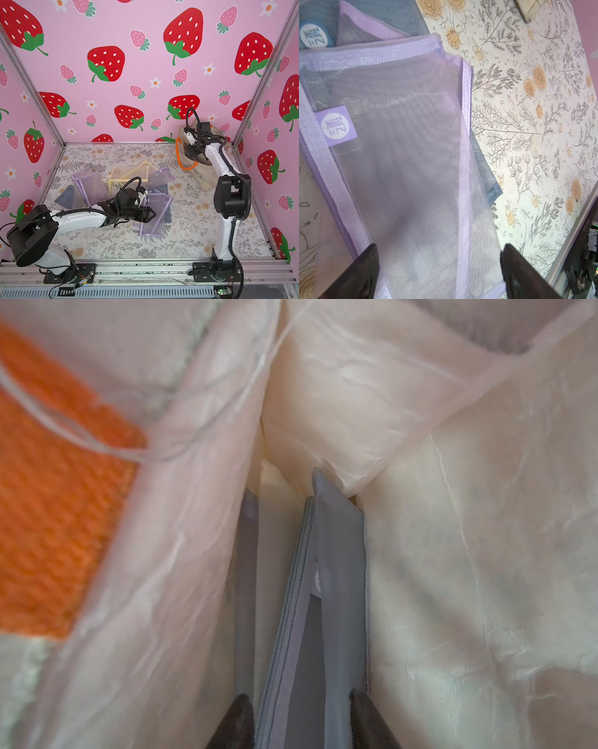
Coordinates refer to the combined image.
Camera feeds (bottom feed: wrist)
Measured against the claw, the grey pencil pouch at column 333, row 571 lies right.
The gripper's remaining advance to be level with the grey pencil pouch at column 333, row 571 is 10.7 cm.
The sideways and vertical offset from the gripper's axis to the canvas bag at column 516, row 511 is 11.1 cm right and 3.7 cm up.
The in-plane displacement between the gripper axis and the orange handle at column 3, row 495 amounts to 4.3 cm left and 7.5 cm up.
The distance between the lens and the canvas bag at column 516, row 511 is 15.0 cm.
